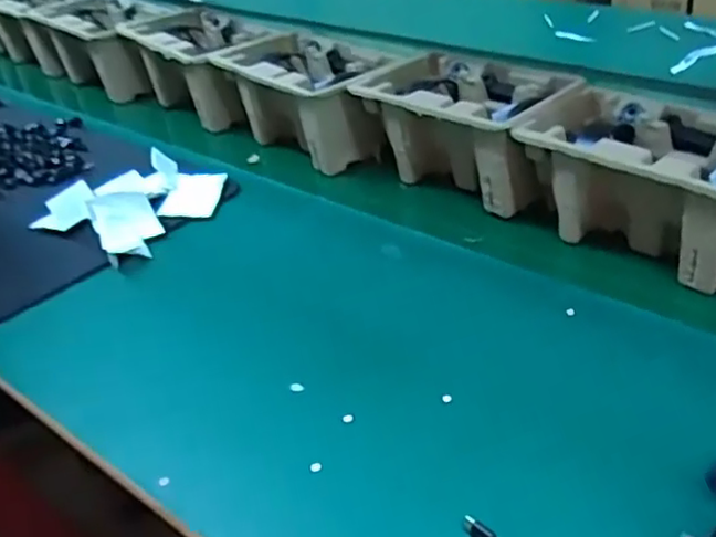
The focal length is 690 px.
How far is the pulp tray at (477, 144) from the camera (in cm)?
77.4
